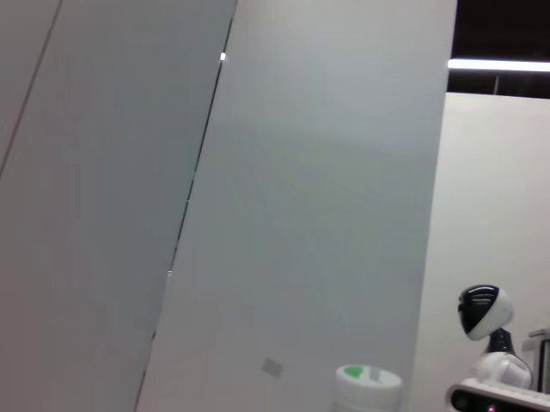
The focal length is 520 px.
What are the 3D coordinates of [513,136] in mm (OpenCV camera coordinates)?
(1213, -358, 2630)

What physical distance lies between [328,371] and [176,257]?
30.1 cm

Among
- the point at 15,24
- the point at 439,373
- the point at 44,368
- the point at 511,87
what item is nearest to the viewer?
the point at 15,24

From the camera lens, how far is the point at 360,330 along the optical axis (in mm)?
789

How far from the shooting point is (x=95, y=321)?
67.3cm

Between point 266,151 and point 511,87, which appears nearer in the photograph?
point 266,151

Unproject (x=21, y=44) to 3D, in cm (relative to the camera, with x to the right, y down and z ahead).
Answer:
(-23.2, -15.5, 49.6)

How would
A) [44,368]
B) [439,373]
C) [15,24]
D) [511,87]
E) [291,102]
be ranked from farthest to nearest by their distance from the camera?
[511,87]
[439,373]
[291,102]
[44,368]
[15,24]

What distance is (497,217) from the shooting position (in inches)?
99.19

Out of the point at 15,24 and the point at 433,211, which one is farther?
the point at 433,211

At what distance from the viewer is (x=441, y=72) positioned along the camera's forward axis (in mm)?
888

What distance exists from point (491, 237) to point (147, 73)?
218.5 centimetres

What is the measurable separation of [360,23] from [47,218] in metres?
0.64

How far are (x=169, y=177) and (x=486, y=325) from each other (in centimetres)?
148.4

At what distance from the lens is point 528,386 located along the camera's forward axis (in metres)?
1.68

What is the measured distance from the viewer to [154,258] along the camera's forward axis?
807 mm

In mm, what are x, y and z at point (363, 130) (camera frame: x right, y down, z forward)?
(158, -131, 879)

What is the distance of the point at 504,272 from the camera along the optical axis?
2449mm

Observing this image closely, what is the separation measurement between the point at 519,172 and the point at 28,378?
2.51 m

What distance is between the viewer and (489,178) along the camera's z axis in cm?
257.9

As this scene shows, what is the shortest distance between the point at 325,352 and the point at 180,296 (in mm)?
244

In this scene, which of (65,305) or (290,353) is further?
(290,353)

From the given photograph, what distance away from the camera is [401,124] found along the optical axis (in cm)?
87.2
